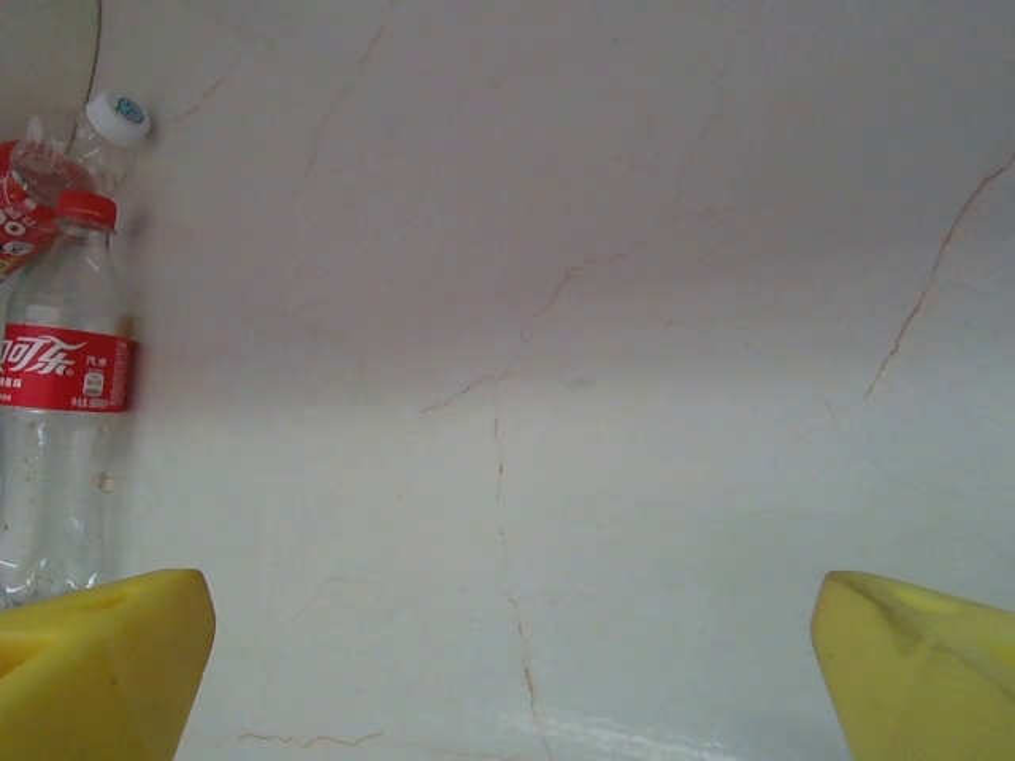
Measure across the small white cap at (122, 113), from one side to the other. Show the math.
Physical size: about 3.0 cm
Edges: (101, 135), (135, 101)
Apparent size = sqrt((135 - 101)^2 + (135 - 101)^2) = 48 px
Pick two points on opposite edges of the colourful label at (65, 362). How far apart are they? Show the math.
Physical size: about 4.4 cm
Edges: (61, 409), (69, 330)
Apparent size = sqrt((69 - 61)^2 + (409 - 330)^2) = 79 px
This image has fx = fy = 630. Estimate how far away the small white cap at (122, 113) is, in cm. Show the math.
Depth = focal length * physical size / apparent size = 630 * 3.0 / 48 = 39.4 cm
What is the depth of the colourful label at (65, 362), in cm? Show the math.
Depth = focal length * physical size / apparent size = 630 * 4.4 / 79 = 35.1 cm
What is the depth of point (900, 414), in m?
0.17
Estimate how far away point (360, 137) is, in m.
0.29
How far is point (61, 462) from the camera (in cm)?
35.7
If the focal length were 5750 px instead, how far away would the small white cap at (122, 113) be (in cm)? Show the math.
Depth = focal length * physical size / apparent size = 5750 * 3.0 / 48 = 359.4 cm
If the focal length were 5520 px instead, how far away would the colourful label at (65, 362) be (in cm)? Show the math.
Depth = focal length * physical size / apparent size = 5520 * 4.4 / 79 = 307.4 cm
